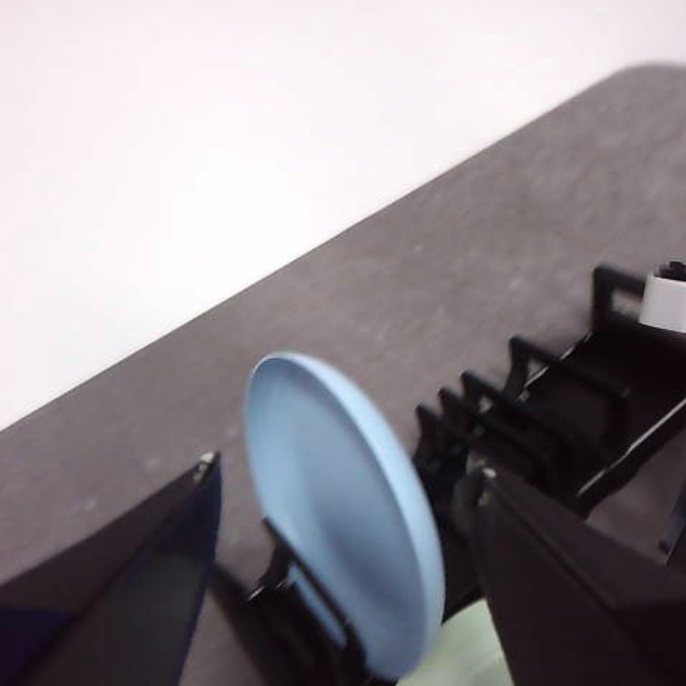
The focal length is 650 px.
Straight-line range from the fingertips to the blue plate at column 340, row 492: thirty centimetres.
